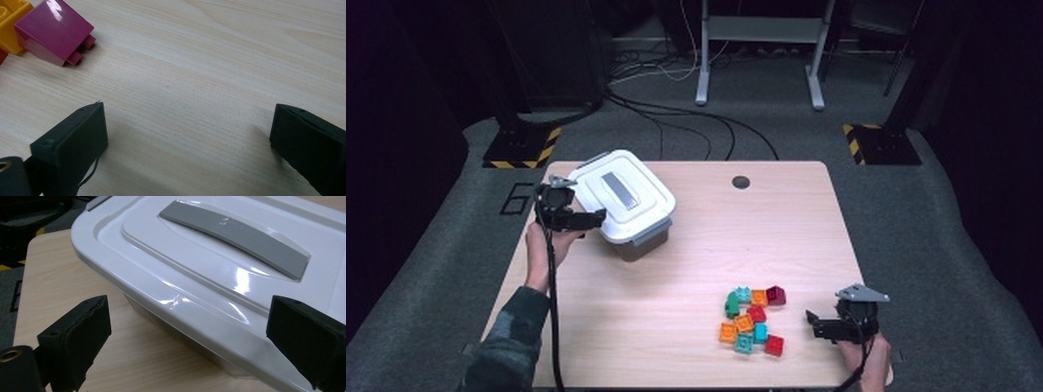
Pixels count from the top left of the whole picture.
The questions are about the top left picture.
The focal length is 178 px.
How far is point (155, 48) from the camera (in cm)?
13.0
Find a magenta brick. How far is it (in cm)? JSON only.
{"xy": [55, 34], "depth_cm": 10.6}
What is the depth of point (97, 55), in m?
0.126
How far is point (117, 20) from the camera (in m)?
0.144
